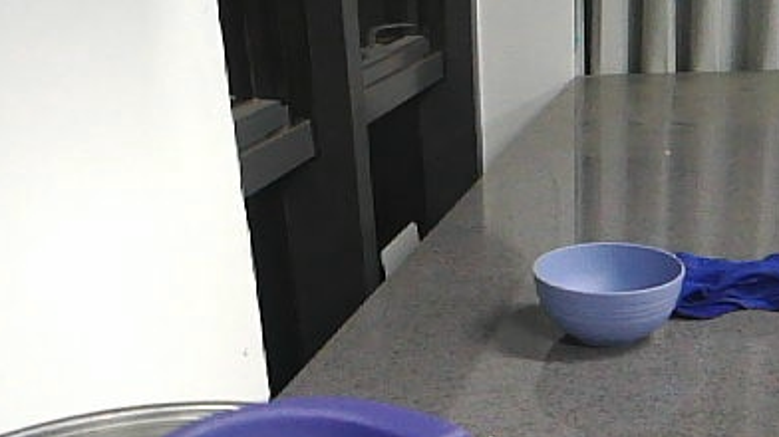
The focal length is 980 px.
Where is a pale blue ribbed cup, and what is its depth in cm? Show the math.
Location: (607, 294)
Endpoints: (537, 293), (678, 293)
Span in pixels = 678 - 537 = 141 px
True span: about 13.1 cm
Depth = focal length * true span / span in pixels = 980 * 13.1 / 141 = 91.0 cm
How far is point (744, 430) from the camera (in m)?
0.799
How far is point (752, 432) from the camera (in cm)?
79.4
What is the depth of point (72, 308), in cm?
61.7
